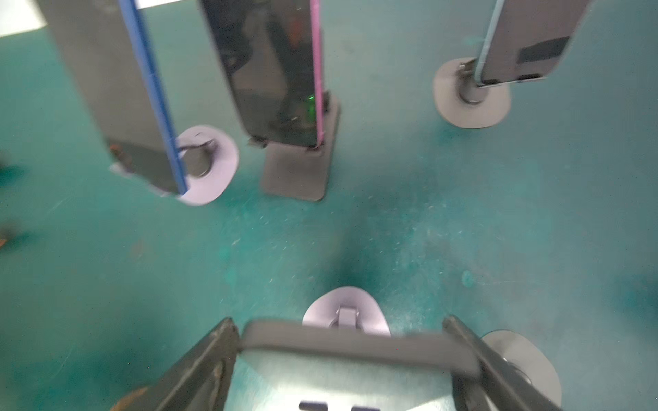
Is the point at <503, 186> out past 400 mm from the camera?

No

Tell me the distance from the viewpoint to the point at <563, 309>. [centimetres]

The camera is 21.7 cm from the point at <563, 309>.

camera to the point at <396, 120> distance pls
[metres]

Estimated at 0.263 m.

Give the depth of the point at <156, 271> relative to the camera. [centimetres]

Maybe 24.4 cm.

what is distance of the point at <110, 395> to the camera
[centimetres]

22.4 cm or so.

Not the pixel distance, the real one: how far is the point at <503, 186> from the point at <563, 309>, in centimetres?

It's about 12.0 cm.

